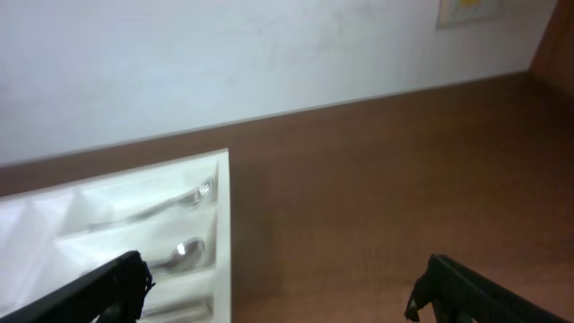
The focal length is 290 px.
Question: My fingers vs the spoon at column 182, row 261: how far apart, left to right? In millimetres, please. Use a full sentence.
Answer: In the left-right direction, the spoon at column 182, row 261 is displaced from the claw by 149 millimetres to the left.

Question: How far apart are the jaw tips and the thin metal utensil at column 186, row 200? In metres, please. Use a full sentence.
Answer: The separation between the fingertips and the thin metal utensil at column 186, row 200 measures 0.433 metres.

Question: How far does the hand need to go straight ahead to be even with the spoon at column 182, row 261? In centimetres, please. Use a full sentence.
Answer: Looking down the gripper's axis, the fingertips are behind the spoon at column 182, row 261 by 24.8 centimetres.

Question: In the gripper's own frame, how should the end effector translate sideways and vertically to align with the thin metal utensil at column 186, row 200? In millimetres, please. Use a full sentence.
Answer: Aligning the claw with the thin metal utensil at column 186, row 200 in the end effector's frame takes 169 millimetres to the left and 195 millimetres down.

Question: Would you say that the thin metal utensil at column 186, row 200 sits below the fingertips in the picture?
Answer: No.

